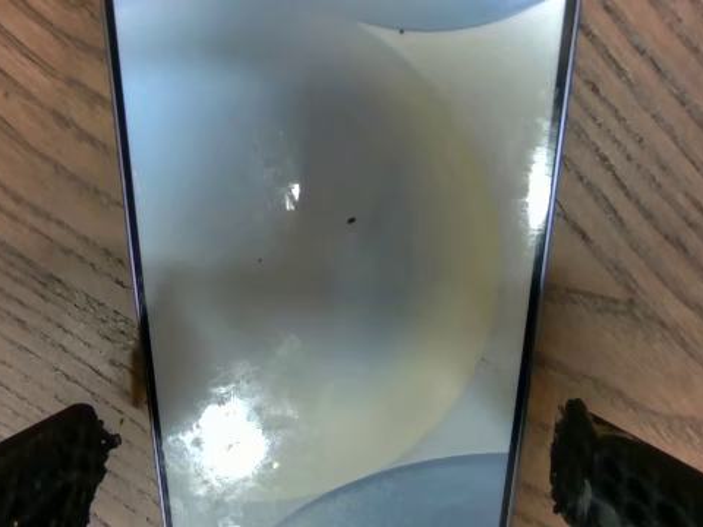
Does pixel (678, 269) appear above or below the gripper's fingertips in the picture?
above
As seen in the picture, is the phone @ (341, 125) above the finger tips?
yes
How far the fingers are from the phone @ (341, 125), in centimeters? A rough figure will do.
~6 cm
